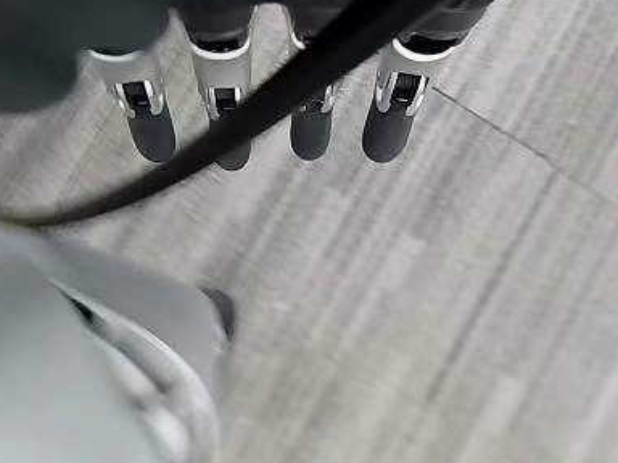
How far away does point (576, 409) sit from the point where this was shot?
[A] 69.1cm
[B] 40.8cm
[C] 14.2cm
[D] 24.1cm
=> [A] 69.1cm
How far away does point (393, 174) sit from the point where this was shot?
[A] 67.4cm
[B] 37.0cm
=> [A] 67.4cm
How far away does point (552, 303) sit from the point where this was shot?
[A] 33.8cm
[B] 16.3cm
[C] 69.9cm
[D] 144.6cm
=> [C] 69.9cm
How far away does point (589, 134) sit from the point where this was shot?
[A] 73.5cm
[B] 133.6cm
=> [A] 73.5cm
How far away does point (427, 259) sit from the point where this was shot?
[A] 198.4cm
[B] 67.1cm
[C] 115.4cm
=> [B] 67.1cm
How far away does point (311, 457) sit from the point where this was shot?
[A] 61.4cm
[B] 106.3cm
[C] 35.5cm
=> [A] 61.4cm
